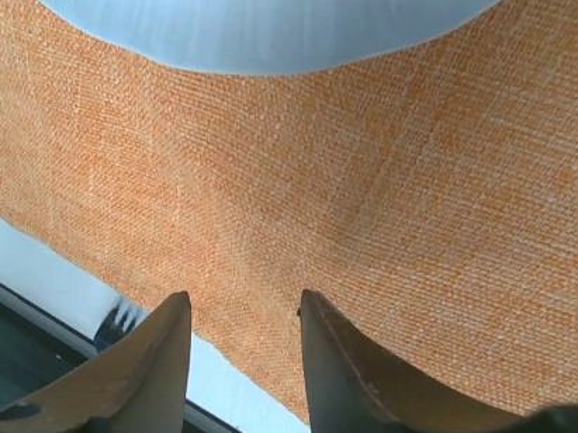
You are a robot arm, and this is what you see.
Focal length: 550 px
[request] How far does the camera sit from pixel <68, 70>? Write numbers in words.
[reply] Eight inches
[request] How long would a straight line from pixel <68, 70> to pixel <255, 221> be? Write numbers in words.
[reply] Three inches
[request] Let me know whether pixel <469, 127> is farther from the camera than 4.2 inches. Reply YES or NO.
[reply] YES
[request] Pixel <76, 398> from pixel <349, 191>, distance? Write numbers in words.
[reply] Four inches
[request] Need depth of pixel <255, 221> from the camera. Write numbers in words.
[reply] Seven inches
